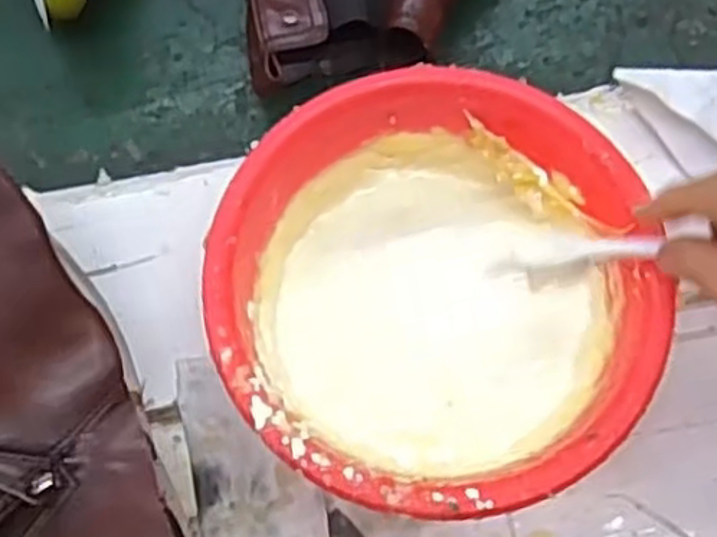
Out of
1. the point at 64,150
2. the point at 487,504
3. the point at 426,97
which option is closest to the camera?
the point at 487,504

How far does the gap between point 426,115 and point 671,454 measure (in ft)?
0.636

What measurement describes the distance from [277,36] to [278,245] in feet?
0.475

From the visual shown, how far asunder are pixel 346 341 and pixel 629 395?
13.5 cm

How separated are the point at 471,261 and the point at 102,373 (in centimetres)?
17.9

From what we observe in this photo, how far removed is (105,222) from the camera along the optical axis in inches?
18.35

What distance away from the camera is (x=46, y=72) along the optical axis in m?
0.557

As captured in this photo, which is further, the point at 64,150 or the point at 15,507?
the point at 64,150

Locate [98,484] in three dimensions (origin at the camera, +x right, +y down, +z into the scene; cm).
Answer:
(-10.9, 9.0, 38.3)

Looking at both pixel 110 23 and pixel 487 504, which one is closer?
pixel 487 504

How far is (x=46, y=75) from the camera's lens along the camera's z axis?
0.556 m

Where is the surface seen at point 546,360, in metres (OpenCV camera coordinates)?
(0.086, 0.042, 0.417)

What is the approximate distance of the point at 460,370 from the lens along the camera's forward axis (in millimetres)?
425

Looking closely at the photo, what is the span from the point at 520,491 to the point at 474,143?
6.53 inches

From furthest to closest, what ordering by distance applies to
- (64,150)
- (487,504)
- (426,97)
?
(64,150) > (426,97) > (487,504)

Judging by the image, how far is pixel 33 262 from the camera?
1.249 feet

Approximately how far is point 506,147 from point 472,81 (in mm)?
35

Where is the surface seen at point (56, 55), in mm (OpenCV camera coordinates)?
(-189, -134, 562)

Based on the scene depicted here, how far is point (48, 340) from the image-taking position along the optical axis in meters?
0.383

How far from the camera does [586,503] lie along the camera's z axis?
42.0 cm

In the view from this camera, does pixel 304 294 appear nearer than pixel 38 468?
No

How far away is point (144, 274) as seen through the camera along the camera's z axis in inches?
18.04

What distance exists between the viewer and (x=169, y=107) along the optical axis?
536 millimetres
